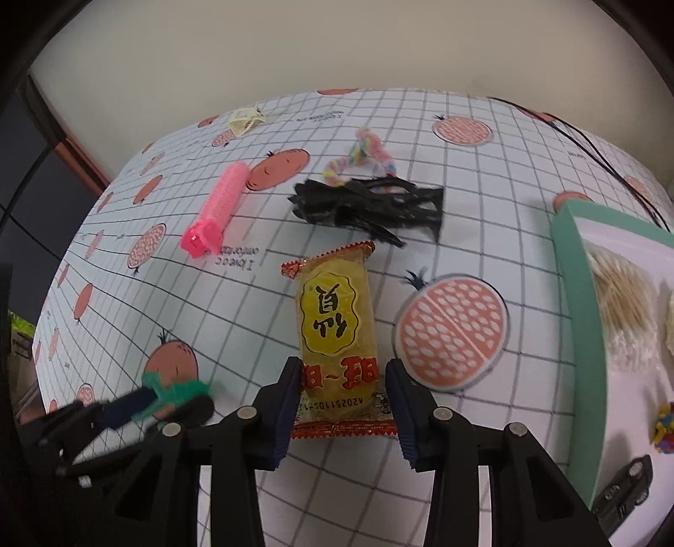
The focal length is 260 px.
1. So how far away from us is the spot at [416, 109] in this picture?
24.0 centimetres
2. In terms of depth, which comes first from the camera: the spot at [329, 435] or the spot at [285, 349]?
the spot at [329, 435]
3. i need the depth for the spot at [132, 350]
17.7 centimetres
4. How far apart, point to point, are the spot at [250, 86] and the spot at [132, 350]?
50.0 centimetres
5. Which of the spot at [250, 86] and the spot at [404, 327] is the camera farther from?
the spot at [250, 86]
